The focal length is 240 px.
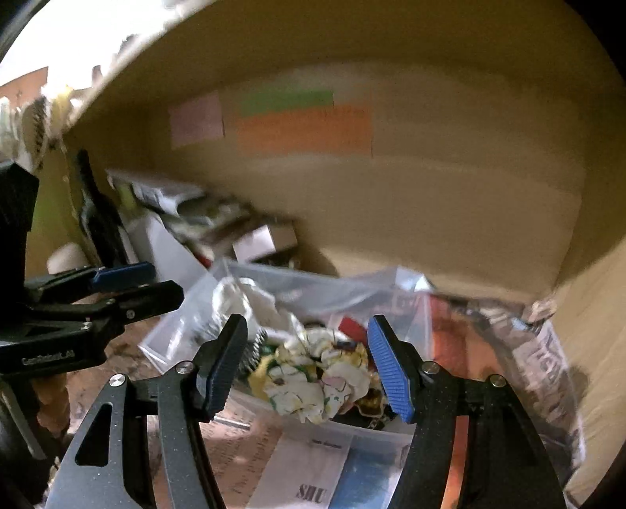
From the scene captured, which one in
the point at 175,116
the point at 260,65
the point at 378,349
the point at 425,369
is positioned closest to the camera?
the point at 425,369

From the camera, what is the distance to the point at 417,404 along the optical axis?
2.39 inches

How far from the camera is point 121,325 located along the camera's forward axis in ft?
0.307

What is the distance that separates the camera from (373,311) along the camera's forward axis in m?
0.293

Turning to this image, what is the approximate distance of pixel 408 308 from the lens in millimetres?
259

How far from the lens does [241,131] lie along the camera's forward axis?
0.335 m

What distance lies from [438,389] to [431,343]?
0.466ft

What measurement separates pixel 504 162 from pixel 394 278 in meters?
0.226

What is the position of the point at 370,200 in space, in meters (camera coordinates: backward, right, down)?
(-0.315, 0.077, -0.073)

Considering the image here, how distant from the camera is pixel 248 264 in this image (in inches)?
11.66

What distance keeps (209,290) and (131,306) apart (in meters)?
0.179

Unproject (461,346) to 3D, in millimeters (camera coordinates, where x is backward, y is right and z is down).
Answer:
(-254, 191, 115)

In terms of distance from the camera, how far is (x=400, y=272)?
1.105 feet

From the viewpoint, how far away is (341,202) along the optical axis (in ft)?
1.096

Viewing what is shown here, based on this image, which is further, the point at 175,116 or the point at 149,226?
the point at 175,116

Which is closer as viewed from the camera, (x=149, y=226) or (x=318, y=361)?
(x=318, y=361)

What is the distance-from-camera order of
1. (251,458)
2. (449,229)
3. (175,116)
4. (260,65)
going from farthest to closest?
(175,116) → (449,229) → (260,65) → (251,458)

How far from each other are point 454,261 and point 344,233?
0.168 meters

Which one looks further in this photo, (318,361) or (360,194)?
(360,194)

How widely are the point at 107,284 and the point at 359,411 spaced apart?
0.229 meters

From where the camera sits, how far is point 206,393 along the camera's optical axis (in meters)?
0.064

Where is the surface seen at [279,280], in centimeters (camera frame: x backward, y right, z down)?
(-29.6, -4.2, 3.2)

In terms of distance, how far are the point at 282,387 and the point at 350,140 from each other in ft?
0.926
